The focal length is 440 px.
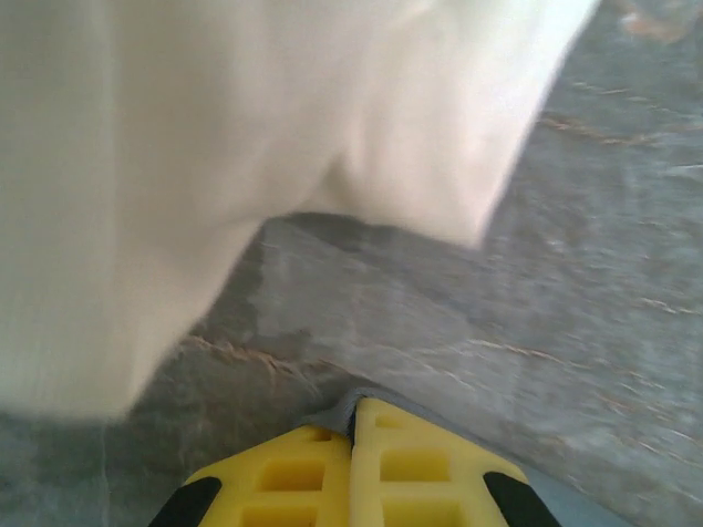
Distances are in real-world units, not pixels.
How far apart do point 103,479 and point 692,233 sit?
0.554ft

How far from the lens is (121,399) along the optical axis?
0.08 m

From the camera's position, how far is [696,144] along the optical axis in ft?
0.44

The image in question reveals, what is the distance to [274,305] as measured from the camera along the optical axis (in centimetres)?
9.0

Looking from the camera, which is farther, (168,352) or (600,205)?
(600,205)

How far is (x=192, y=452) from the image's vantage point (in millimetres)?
86

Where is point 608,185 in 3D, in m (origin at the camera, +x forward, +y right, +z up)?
(0.122, 0.072, 0.022)

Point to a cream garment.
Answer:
(219, 164)

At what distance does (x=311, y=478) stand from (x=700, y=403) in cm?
13.8

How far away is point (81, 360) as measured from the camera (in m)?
0.08

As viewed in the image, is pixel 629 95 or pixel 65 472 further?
pixel 629 95

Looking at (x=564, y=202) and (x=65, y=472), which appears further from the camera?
(x=564, y=202)

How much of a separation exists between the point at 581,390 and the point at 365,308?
70mm

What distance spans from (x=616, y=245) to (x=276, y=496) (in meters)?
0.11

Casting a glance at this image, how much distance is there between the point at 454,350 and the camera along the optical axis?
0.11 m

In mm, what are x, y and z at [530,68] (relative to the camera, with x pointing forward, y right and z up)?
(98, 41, 44)

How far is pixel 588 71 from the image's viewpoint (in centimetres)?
11.8

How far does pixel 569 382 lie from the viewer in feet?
0.39
